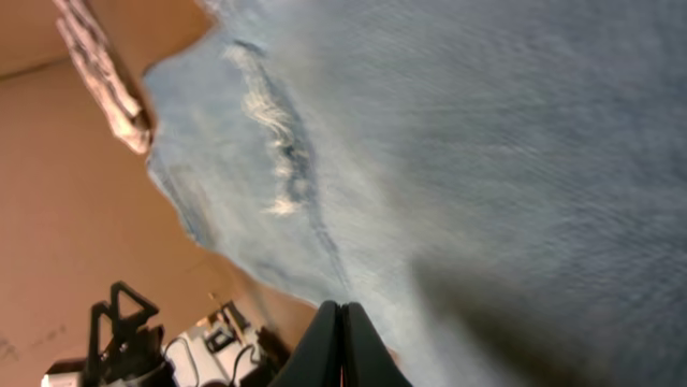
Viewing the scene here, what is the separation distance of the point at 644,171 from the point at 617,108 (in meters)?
0.01

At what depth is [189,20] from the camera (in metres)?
0.24

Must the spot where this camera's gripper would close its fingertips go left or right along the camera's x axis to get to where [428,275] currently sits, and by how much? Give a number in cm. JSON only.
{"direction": "right", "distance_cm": 3.5}

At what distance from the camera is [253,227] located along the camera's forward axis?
330mm

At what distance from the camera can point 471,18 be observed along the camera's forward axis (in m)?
0.08

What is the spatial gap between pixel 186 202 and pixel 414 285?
502 millimetres

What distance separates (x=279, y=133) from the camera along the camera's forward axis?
17.0cm

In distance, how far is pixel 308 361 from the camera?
0.06 m

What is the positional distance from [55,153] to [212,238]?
0.60 metres

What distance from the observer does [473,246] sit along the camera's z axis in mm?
110

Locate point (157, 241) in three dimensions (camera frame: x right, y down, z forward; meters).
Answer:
(-0.507, 0.136, 0.959)

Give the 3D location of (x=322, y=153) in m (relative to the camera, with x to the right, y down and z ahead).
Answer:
(-0.008, -0.017, 0.155)

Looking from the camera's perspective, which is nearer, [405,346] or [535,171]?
[535,171]

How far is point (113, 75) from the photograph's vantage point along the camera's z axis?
0.62 meters

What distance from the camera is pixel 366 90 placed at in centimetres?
12.0

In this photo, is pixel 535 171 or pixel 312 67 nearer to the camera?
pixel 535 171

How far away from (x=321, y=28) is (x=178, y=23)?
18.6cm

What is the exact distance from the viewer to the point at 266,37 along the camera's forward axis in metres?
0.16

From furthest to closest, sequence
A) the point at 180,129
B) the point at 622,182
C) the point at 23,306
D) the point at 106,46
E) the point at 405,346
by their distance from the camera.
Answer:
the point at 23,306 → the point at 106,46 → the point at 180,129 → the point at 405,346 → the point at 622,182

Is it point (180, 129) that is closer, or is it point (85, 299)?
point (180, 129)

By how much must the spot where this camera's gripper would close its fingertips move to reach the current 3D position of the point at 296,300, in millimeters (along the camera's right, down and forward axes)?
(-42, 70, 242)

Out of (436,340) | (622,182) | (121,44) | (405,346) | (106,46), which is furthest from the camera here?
(106,46)

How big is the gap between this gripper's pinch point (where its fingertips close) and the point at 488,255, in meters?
0.05

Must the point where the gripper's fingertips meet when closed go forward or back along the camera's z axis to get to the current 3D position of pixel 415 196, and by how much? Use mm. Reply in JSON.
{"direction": "forward", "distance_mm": 27}

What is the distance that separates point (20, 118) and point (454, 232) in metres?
1.06

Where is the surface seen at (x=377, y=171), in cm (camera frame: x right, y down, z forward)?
(1.4, -0.8, 13.3)
